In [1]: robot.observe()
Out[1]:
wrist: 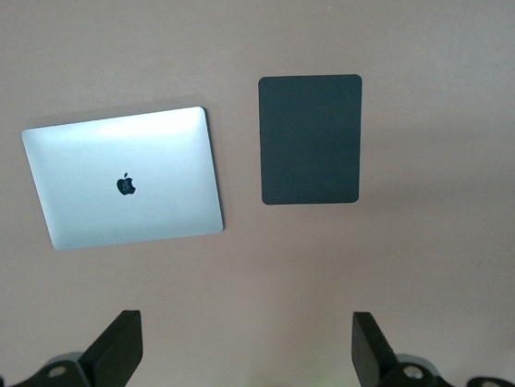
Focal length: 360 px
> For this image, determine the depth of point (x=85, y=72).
In this image, the depth of point (x=85, y=72) is roughly 0.576 meters.
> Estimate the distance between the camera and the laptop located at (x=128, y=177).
Seen from the camera, the laptop located at (x=128, y=177) lies at a depth of 0.605 meters.
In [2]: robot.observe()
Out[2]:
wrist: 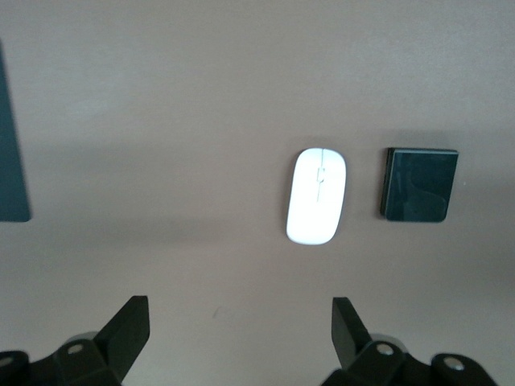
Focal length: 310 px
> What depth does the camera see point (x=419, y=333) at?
Point (x=419, y=333) lies at roughly 0.414 meters from the camera.
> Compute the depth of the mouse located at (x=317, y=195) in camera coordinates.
The distance between the lens and the mouse located at (x=317, y=195) is 0.341 meters.
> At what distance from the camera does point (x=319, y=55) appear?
The distance from the camera to point (x=319, y=55) is 0.323 meters.
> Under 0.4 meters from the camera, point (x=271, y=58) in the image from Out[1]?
No
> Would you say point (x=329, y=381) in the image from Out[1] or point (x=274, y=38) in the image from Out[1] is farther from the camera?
In terms of distance to the camera, between point (x=329, y=381) in the image from Out[1] and point (x=274, y=38) in the image from Out[1] the larger belongs to point (x=329, y=381) in the image from Out[1].
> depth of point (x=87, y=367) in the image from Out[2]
From the lens, point (x=87, y=367) in the image from Out[2] is about 0.094 meters away.
